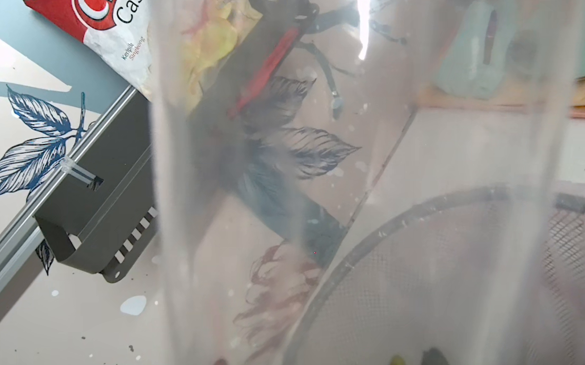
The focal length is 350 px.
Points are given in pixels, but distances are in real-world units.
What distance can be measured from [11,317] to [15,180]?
16.6cm

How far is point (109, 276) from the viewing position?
15.57 inches

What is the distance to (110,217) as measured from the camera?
365 millimetres

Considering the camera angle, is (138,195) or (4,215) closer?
(138,195)

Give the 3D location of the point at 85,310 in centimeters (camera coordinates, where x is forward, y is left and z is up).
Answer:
(52.9, 29.0, -16.7)

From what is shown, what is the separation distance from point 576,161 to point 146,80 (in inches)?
21.65

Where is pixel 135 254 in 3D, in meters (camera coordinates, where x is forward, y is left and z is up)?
(0.400, 0.168, -0.072)

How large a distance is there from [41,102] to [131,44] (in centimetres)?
14.7

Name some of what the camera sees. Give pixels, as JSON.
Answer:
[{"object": "tall jar", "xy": [363, 161]}]

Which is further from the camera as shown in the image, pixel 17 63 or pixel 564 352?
pixel 17 63

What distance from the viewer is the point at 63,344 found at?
1.716 feet

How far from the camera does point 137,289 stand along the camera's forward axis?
55.8 cm

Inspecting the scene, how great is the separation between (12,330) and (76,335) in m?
0.072

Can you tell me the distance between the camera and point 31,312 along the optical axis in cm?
50.1

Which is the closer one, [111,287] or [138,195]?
[138,195]

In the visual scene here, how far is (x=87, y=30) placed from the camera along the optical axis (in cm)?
42.8

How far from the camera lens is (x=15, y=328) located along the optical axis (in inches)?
19.43

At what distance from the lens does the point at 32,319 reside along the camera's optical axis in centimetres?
50.2
